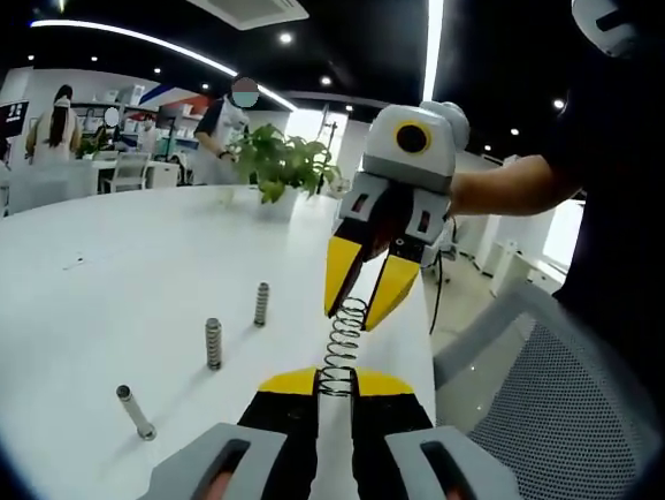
Give me the range from the camera to the surface at (360,187).
Answer: 190 mm
Can you tell me whether the surface at (264,256) or the surface at (308,125) is closer to the camera?
Answer: the surface at (264,256)
Can you tell how far the surface at (480,417) is from the camera?
Answer: 190 mm
Need the closer of the surface at (461,295) and the surface at (517,363) to the camera.
Answer: the surface at (517,363)
what is distance between the surface at (480,417) and the surface at (308,125)
Answer: 5536 mm
i need the depth for the surface at (344,254)
Answer: 144 mm
